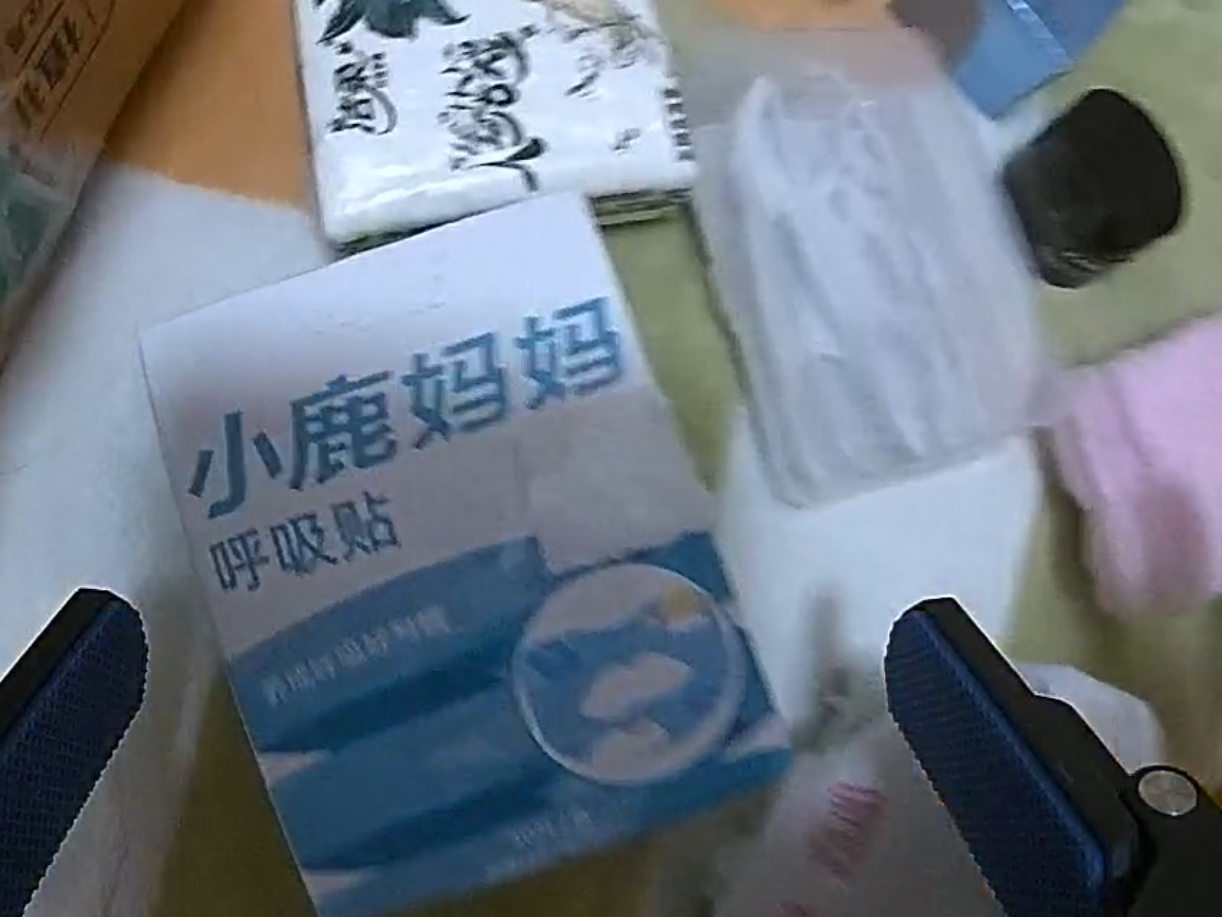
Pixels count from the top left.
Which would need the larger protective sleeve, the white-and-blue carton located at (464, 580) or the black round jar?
The white-and-blue carton.
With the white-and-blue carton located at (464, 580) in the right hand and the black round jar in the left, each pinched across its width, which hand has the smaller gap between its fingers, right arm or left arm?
Left arm.
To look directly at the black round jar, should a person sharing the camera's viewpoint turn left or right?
Right.
